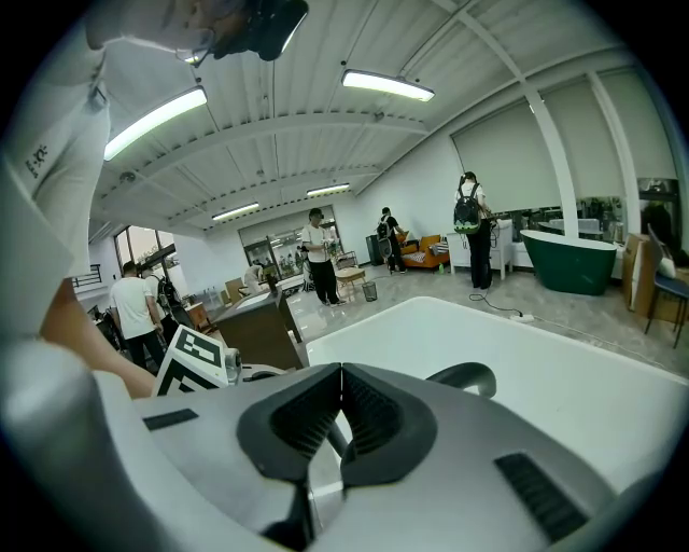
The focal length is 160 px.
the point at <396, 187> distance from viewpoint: 378 centimetres
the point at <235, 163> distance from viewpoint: 201 centimetres
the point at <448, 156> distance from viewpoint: 228 centimetres
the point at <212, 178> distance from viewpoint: 208 centimetres
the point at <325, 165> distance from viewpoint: 315 centimetres
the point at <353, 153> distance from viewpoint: 294 centimetres
